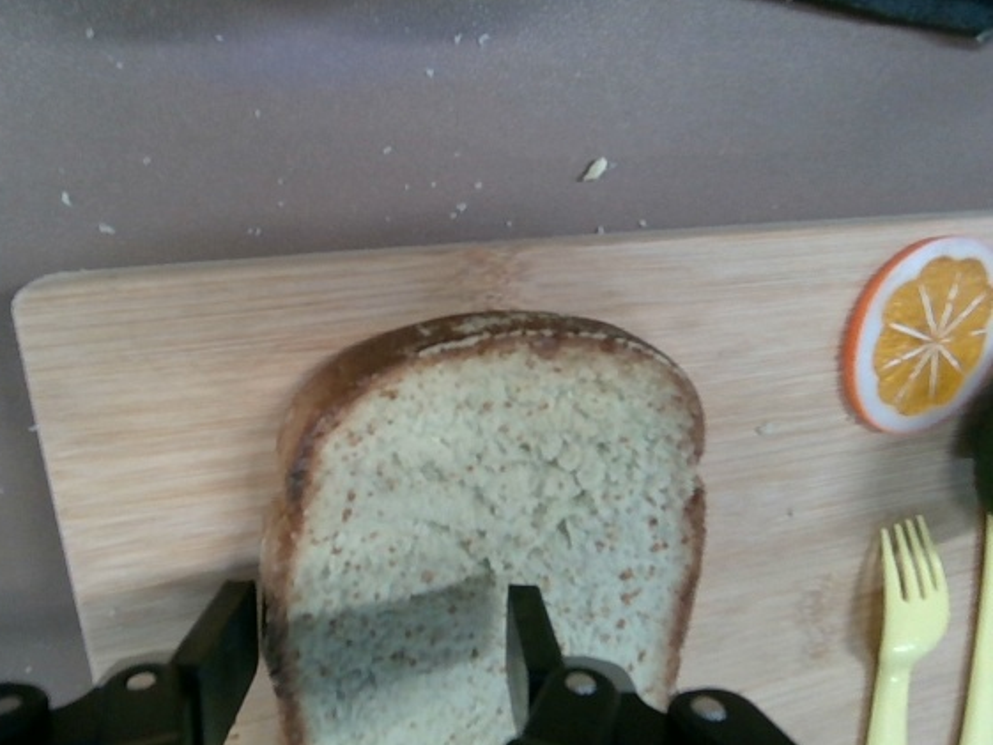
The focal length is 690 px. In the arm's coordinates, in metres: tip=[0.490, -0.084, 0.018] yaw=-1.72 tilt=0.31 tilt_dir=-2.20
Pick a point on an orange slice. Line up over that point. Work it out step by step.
Orange slice: pixel (921, 331)
Going straight down, the gripper lands at: (385, 618)
Gap right in the picture ≈ 0.158 m
Gap up in the picture ≈ 0.059 m
Picture right, in the arm's axes = (cos(yaw), sin(yaw)) = (cos(-1.72), sin(-1.72)) = (-0.149, -0.989)
Picture up, in the arm's axes = (-sin(yaw), cos(yaw)) = (0.989, -0.149)
Move = gap right × picture right + gap up × picture up = 0.158 × (-0.149, -0.989) + 0.059 × (0.989, -0.149) = (0.035, -0.165) m
Goal = tip + move = (0.490, -0.084) + (0.035, -0.165) = (0.525, -0.249) m
Length of the move = √(0.035² + (-0.165)²) = 0.169 m
Lined up before the move (within 0.02 m)? 0.169 ≥ 0.02, so no
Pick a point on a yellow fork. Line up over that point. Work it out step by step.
Yellow fork: pixel (907, 650)
Going straight down, the gripper lands at: (385, 618)
Gap right in the picture ≈ 0.175 m
Gap up in the picture ≈ -0.049 m
Picture right, in the arm's axes = (cos(yaw), sin(yaw)) = (cos(-1.72), sin(-1.72)) = (-0.149, -0.989)
Picture up, in the arm's axes = (-sin(yaw), cos(yaw)) = (0.989, -0.149)
Move = gap right × picture right + gap up × picture up = 0.175 × (-0.149, -0.989) + (-0.049) × (0.989, -0.149) = (-0.075, -0.166) m
Goal = tip + move = (0.490, -0.084) + (-0.075, -0.166) = (0.415, -0.250) m
Length of the move = √((-0.075)² + (-0.166)²) = 0.182 m
Lined up before the move (within 0.02 m)? 0.182 ≥ 0.02, so no
